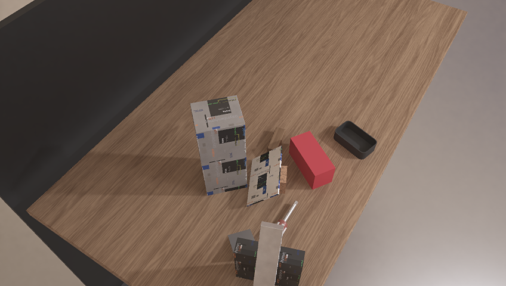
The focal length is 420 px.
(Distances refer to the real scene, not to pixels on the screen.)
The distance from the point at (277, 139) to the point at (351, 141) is 7.8 inches.
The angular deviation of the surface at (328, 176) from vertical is 0 deg.
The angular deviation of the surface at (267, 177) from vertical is 47 deg.
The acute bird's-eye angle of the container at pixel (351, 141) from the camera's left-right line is 49 deg.
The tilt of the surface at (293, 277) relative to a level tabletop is 90 deg.
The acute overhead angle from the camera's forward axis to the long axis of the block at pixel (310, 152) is 24 deg.
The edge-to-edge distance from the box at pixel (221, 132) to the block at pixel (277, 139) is 2.9 inches.
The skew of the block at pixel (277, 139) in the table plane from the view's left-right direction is 70 deg.
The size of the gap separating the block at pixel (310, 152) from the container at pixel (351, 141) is 3.0 inches.
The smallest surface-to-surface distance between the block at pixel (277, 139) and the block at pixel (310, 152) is 1.1 inches.
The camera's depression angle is 53 deg.
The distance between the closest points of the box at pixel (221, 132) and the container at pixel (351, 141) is 10.3 inches.
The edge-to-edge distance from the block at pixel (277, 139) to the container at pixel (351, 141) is 5.1 inches.
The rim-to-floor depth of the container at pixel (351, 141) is 1.1 inches.
